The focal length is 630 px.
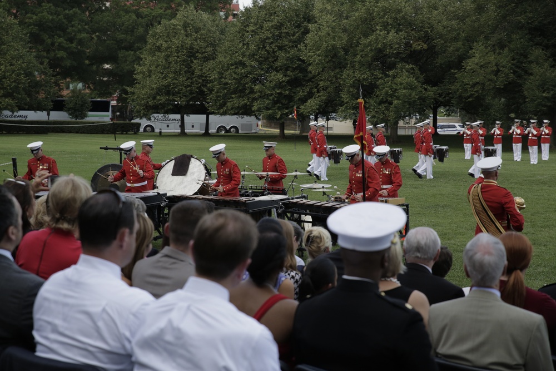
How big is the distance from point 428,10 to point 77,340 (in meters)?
44.7

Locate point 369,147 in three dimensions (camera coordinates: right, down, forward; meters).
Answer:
(2.86, -1.20, 19.70)

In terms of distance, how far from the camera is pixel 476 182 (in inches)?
326

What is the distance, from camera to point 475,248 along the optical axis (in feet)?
11.3

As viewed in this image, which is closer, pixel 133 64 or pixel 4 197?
pixel 4 197

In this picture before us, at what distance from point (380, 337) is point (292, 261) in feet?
6.42

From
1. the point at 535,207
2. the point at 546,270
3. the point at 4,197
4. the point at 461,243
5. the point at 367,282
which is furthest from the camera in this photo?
the point at 535,207

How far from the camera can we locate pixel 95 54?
2484 inches

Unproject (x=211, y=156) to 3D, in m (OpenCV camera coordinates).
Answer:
(-3.22, -1.39, 30.30)

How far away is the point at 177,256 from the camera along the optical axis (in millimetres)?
3975

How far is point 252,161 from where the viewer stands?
28.2m

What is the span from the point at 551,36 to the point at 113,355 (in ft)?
141

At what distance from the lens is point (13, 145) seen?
34219 mm

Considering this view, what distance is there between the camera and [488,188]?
25.6 feet

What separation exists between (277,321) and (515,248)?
1.87 meters

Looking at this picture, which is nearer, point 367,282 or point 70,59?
point 367,282

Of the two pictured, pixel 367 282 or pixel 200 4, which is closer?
pixel 367 282

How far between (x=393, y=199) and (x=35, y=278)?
8.32m

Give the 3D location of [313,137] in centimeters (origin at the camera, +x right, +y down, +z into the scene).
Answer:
(140, -191, 2497)

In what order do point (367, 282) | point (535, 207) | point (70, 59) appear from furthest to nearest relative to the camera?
point (70, 59), point (535, 207), point (367, 282)

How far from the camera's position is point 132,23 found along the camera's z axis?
6322 centimetres

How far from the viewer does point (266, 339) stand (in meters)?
2.34

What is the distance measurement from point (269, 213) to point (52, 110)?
51493mm
